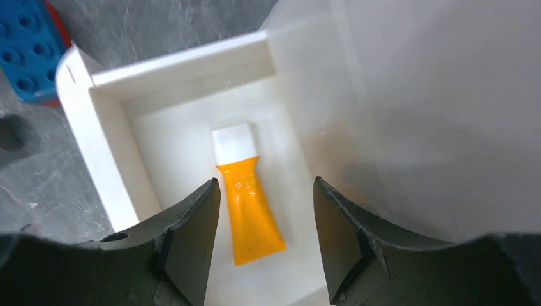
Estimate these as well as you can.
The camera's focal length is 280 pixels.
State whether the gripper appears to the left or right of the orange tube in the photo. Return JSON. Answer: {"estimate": "right"}
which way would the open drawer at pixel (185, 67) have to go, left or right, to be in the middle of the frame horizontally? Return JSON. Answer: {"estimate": "right"}
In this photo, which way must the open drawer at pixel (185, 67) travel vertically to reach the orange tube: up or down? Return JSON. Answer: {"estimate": "down"}
